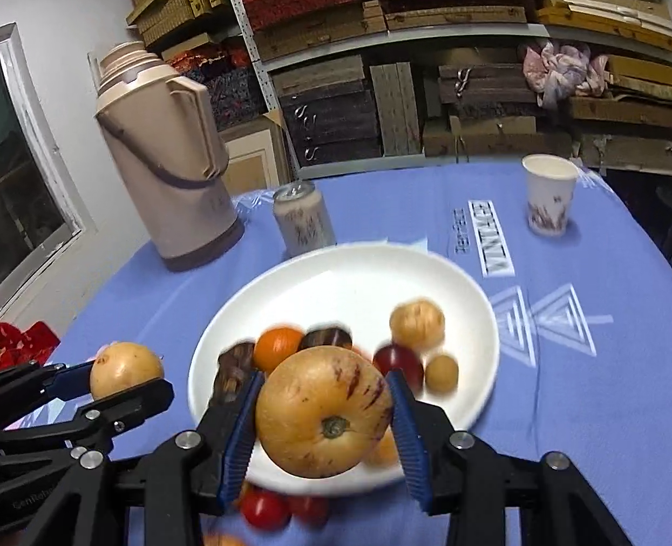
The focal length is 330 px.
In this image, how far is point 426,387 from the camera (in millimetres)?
227

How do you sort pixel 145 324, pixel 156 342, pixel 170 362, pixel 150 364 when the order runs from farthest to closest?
pixel 145 324, pixel 156 342, pixel 170 362, pixel 150 364

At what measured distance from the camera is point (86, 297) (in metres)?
1.151

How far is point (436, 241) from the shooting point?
1.275 ft

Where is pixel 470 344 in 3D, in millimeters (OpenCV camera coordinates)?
(105, 54, 238)

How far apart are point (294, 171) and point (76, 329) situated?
3.888ft

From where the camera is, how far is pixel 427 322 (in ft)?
0.813

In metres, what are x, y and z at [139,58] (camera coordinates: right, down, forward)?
(-0.281, -0.322, 0.347)

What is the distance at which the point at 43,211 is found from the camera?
3.324ft

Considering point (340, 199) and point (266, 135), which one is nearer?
point (340, 199)

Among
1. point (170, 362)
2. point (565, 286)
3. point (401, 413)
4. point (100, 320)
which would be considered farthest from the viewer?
point (100, 320)

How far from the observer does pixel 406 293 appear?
1.037 feet

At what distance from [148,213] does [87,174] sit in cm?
110.1

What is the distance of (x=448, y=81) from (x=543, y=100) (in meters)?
0.366

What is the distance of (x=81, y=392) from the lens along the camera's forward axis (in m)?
0.141

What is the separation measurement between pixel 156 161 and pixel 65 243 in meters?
1.195

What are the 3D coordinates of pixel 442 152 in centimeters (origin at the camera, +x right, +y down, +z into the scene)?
(43.2, -48.8, 123.2)

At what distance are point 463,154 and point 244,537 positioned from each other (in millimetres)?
1328

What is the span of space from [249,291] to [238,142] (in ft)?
3.938

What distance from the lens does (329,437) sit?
0.092m

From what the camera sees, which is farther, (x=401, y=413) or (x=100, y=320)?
(x=100, y=320)

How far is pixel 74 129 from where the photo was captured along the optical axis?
1012 mm

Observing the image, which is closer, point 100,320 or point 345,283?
point 345,283
